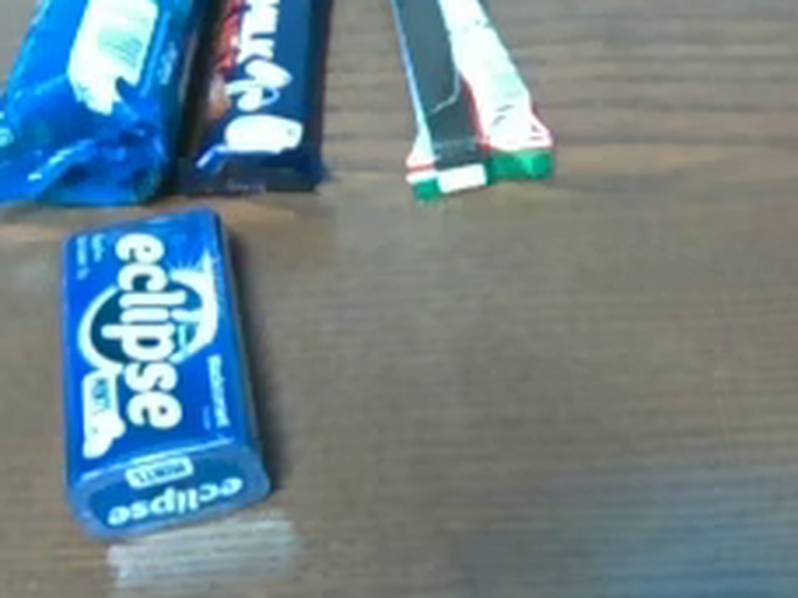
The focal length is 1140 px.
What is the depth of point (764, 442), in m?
0.254
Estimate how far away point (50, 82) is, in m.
0.283
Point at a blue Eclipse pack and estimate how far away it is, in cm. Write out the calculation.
Position in the image: (159, 410)
Edge pixels: (69, 388), (241, 358)
Span in the image = sqrt((241 - 69)^2 + (388 - 358)^2) = 175 px
Physical span ≈ 3.7 cm
Depth = focal length * physical span / span in the image = 1140 * 3.7 / 175 = 24.1 cm
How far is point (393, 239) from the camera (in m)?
0.299
